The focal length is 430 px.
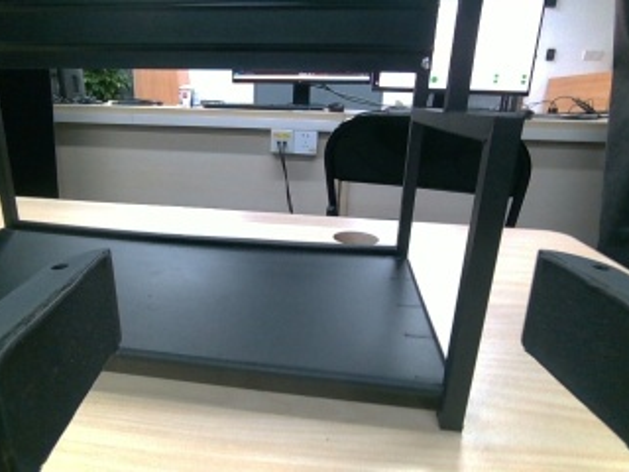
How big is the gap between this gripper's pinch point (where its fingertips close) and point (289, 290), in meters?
0.268

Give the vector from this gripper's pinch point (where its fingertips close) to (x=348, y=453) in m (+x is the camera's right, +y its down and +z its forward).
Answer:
(0.018, 0.106, 0.110)

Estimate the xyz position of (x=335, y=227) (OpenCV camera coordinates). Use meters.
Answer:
(0.027, -0.012, 0.599)

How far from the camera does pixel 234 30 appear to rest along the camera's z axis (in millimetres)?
331

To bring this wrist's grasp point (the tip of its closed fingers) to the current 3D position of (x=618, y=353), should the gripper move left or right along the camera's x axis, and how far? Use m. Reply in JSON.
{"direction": "right", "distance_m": 0.052}

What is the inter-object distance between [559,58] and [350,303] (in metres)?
3.316

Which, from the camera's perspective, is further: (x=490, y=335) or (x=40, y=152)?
(x=40, y=152)

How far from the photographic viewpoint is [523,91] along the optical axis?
176.2cm

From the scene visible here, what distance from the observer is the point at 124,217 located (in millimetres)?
600

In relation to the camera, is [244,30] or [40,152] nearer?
[244,30]

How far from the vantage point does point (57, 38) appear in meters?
0.333

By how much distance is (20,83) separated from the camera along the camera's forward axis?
4.138 feet

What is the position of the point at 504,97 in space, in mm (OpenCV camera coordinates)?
(818, -601, 1919)

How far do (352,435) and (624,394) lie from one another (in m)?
0.180

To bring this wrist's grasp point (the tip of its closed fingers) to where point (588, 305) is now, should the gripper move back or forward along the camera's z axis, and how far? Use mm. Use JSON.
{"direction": "back", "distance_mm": 30}

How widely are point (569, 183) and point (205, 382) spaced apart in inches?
64.90

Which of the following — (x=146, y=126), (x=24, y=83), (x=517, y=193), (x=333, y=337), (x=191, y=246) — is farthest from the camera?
(x=146, y=126)

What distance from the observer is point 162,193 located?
169.8 cm

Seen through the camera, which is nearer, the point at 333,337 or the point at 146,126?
the point at 333,337

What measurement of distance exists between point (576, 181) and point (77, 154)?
188.4 cm

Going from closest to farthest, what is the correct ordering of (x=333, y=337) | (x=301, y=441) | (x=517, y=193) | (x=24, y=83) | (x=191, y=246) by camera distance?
1. (x=301, y=441)
2. (x=333, y=337)
3. (x=191, y=246)
4. (x=517, y=193)
5. (x=24, y=83)

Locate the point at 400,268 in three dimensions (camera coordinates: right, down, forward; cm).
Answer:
(8.7, 3.3, 44.8)

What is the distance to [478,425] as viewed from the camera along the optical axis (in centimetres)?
25.0

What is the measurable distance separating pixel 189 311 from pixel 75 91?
6.501 feet

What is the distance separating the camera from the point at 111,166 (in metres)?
1.670

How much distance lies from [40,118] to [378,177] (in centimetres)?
111.0

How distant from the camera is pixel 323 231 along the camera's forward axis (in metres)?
0.583
